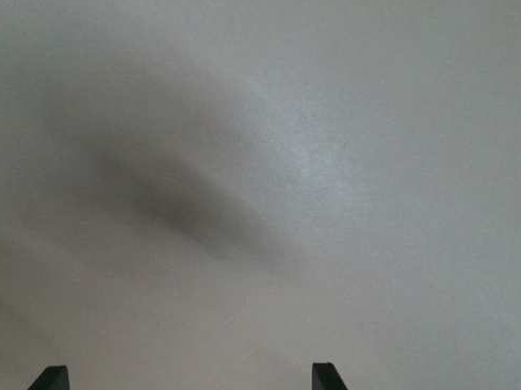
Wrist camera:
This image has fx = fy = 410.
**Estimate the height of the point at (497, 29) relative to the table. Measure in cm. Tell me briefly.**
Its height is 0.0 cm.

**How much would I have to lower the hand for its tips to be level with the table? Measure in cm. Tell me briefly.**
The drop is 13.2 cm.

